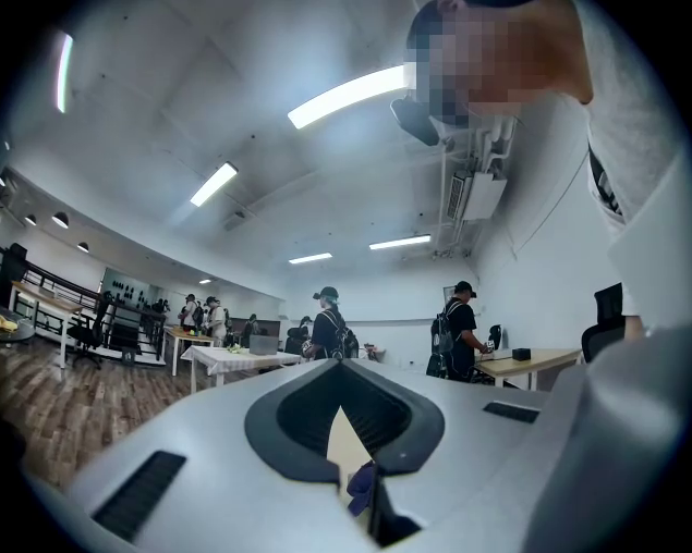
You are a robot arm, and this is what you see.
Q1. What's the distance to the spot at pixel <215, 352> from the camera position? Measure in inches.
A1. Approx. 55.5 in

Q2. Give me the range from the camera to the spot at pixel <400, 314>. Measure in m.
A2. Approx. 4.026 m

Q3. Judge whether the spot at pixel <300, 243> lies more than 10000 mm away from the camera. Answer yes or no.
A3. No

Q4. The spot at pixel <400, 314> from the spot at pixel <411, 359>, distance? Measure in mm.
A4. Approx. 1184 mm

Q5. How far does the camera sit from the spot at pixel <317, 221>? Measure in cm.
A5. Approx. 345.7 cm

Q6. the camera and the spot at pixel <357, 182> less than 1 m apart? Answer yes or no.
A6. No

